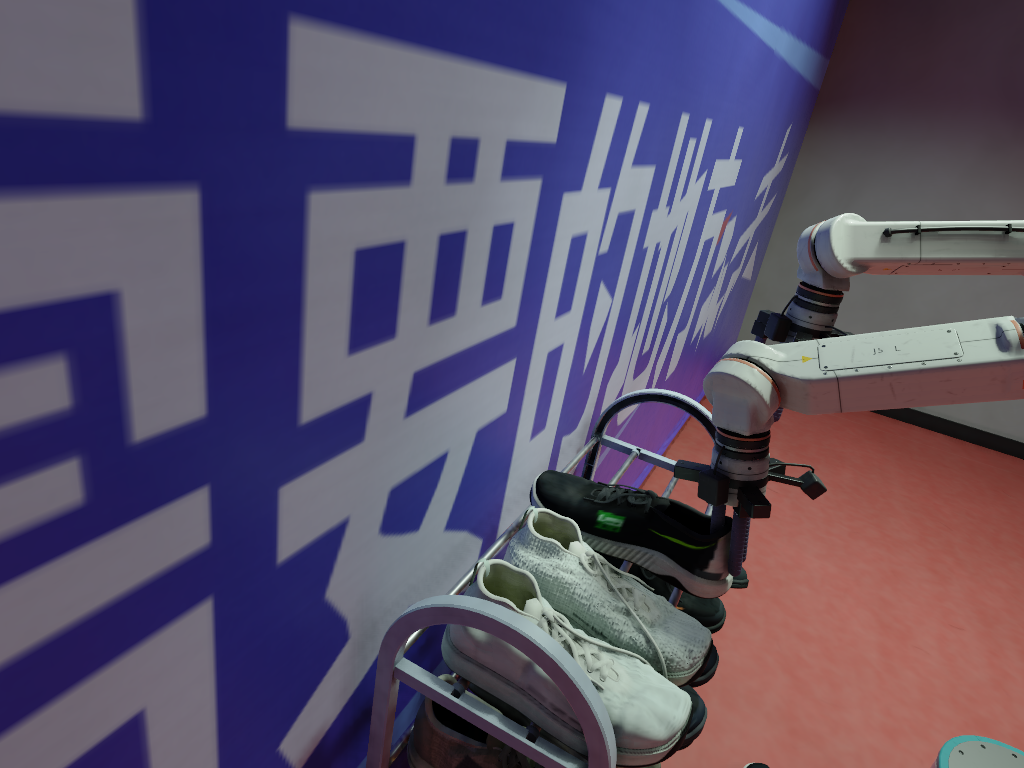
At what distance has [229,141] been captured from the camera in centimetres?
36.8

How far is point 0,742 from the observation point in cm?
36.6

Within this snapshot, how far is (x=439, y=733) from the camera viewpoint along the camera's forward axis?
77.2cm

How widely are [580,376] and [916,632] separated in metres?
1.460

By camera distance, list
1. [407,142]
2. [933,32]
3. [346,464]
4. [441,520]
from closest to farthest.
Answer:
[407,142], [346,464], [441,520], [933,32]

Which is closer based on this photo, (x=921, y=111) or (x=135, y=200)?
(x=135, y=200)

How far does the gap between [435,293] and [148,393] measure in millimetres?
294

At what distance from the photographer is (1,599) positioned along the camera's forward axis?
13.34 inches

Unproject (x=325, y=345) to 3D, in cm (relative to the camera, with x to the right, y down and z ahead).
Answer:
(-14.5, -3.0, 50.1)

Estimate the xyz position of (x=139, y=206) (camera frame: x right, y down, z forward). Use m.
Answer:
(-0.194, -0.092, 0.334)

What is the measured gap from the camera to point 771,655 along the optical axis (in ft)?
5.480

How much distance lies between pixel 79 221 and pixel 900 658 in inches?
81.74

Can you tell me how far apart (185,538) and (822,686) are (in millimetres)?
1665

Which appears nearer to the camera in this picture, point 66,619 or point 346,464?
point 66,619

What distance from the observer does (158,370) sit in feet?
1.237

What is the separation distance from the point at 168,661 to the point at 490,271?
46.0cm

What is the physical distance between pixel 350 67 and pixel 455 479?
0.502 meters

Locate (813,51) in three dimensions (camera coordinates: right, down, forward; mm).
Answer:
(1115, -1230, 2376)

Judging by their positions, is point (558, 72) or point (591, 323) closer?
point (558, 72)

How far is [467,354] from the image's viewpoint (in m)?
0.720

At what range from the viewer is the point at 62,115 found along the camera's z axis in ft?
0.949

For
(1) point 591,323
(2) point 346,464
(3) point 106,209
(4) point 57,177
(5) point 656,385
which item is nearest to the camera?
(4) point 57,177

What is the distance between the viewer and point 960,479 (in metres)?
2.829
